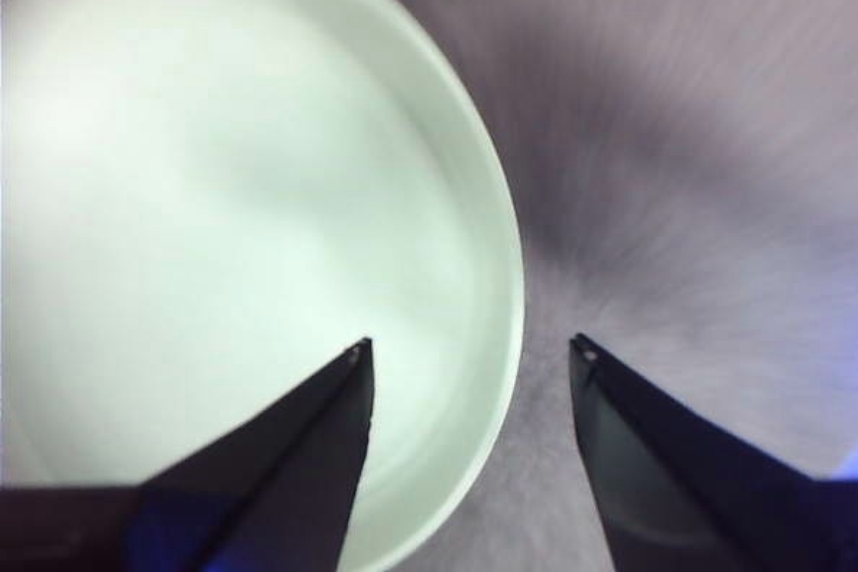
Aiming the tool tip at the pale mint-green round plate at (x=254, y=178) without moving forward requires 6.8 centimetres to the left and 1.4 centimetres up.
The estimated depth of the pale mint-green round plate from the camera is 20.6 centimetres.
